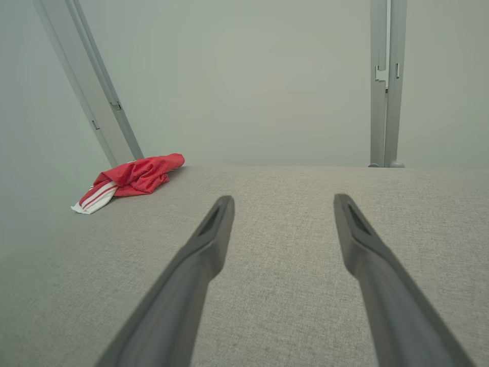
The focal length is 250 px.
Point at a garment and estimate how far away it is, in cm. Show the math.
Position in the image: (134, 179)
Edges: (121, 164), (131, 195)
Span in pixels = sqrt((131 - 121)^2 + (195 - 164)^2) = 33 px
Physical span ≈ 6.1 cm
Distance = focal length * physical span / span in pixels = 250 * 6.1 / 33 = 46.2 cm
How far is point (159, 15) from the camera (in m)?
0.720
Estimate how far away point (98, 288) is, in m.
0.277
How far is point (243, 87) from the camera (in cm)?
72.5
